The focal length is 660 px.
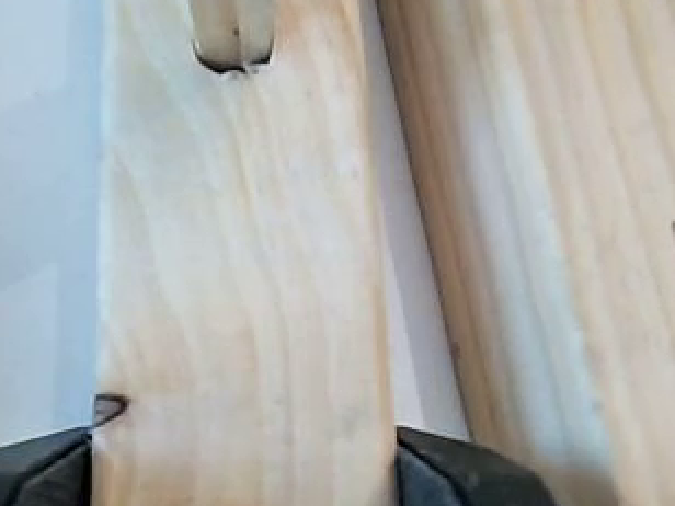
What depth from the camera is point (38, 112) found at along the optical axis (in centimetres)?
12.5

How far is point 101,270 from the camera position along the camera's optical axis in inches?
3.62

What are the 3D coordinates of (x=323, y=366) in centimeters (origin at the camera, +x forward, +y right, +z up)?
(9.0, -0.2, -1.5)

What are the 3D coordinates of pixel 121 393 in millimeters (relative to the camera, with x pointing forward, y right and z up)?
(84, -29, -18)

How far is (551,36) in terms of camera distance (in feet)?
0.396

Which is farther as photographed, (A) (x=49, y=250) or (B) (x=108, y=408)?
(A) (x=49, y=250)

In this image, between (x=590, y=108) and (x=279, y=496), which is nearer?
(x=279, y=496)

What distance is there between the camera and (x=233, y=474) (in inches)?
3.22

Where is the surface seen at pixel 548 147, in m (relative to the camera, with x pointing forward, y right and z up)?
(0.113, 0.031, 0.015)

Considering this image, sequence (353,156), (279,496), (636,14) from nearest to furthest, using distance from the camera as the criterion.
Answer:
(279,496) < (353,156) < (636,14)

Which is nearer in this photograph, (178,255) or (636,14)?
(178,255)

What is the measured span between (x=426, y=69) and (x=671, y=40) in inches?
1.48

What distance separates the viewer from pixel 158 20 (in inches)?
4.28

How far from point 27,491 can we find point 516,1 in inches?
4.14

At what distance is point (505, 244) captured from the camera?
4.43 inches

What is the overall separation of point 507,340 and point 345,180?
36 millimetres

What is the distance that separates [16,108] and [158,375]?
68mm

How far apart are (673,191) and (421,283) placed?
0.134 feet

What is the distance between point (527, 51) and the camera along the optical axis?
0.120 metres

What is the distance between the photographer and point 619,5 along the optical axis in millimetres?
125

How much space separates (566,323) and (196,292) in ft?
0.176

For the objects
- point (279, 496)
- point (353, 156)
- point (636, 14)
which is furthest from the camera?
point (636, 14)

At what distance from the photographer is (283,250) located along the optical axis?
0.096 meters
